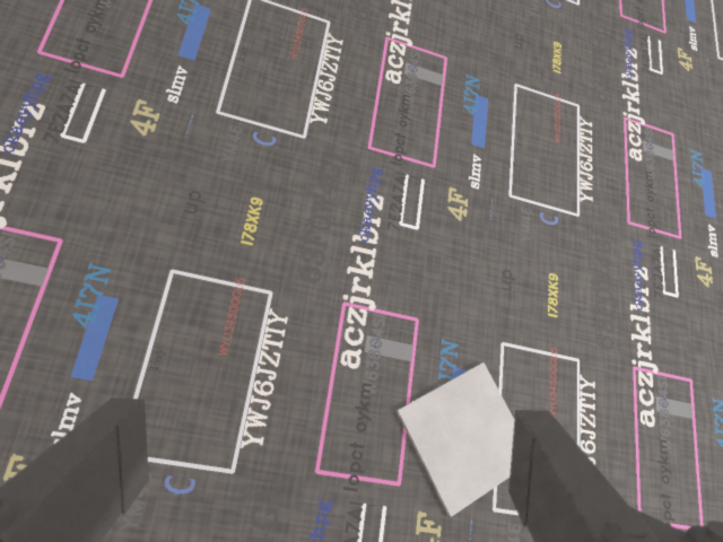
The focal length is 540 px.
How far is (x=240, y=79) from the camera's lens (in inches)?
15.14

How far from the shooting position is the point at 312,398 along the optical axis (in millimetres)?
330

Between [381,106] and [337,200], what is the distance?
0.090 metres

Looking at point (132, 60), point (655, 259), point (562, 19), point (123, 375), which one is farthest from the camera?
point (562, 19)

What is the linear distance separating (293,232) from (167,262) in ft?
0.269

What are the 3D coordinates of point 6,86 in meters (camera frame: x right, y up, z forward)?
(-0.223, 0.116, 0.337)

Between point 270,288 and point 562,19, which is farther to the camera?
point 562,19

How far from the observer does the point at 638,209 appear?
45.3 centimetres

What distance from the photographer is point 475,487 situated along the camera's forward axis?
0.337m

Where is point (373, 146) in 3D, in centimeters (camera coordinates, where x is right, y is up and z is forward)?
(0.9, 9.3, 39.9)

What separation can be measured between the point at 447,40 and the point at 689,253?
27.3 cm

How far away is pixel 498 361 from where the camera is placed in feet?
1.223

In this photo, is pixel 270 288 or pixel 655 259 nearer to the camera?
pixel 270 288

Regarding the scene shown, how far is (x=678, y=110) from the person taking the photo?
506mm

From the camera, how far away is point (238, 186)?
14.14 inches

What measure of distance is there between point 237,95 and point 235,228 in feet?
0.335

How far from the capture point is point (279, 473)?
31.1 centimetres

